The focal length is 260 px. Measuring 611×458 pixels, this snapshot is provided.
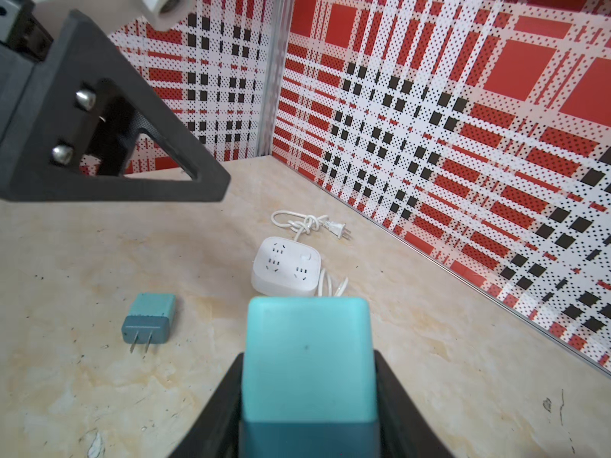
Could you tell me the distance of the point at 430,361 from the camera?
1.148 feet

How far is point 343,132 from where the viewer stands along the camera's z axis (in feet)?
2.153

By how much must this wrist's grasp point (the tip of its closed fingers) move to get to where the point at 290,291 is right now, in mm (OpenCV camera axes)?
(-18, 31, 256)

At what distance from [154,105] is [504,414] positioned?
1.491 feet

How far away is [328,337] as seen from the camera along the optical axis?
0.259ft

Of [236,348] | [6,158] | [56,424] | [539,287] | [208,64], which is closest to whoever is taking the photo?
[6,158]

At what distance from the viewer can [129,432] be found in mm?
219

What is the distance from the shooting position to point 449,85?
48.4 centimetres

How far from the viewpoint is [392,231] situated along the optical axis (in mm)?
653

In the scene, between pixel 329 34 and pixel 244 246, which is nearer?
pixel 244 246

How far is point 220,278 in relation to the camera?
36.9cm

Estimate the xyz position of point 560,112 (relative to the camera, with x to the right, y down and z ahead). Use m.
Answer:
(0.402, -0.174, 0.403)

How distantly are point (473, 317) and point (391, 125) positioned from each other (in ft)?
1.299

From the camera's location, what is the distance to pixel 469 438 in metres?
0.285

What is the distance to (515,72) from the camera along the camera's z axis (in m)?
0.420

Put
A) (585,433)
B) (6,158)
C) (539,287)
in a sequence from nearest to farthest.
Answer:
(6,158) < (585,433) < (539,287)

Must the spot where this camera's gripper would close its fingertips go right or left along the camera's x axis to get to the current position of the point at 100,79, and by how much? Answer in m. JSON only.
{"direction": "left", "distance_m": 0.077}

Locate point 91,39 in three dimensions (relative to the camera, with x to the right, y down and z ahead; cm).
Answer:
(-7.9, -6.5, 9.2)

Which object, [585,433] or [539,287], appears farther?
[539,287]

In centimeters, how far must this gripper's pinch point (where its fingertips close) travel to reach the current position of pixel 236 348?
22.9

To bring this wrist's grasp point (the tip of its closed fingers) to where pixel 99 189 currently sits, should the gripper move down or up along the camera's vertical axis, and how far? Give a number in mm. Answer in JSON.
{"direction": "up", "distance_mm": 64}

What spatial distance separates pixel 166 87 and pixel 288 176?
0.332 m

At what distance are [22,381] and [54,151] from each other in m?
0.255

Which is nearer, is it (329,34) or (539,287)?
(539,287)

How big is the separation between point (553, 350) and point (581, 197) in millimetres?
238

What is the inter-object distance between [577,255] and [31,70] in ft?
2.214

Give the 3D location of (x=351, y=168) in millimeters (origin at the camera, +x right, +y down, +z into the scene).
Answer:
(121, -151, 676)
